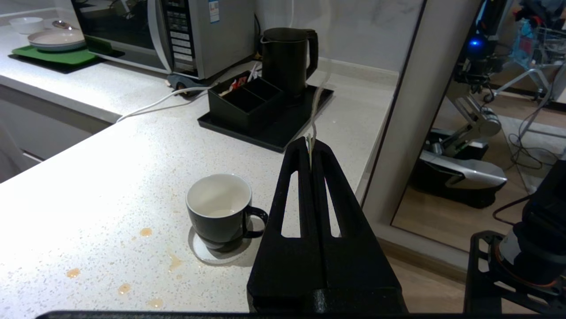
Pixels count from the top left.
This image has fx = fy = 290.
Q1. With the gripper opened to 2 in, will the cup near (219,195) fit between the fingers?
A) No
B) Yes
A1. A

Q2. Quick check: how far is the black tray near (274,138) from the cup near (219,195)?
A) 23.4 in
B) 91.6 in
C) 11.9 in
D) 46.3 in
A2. C

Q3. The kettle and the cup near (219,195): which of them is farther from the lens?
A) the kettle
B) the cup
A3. A

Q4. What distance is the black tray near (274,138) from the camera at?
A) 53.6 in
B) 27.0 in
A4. B

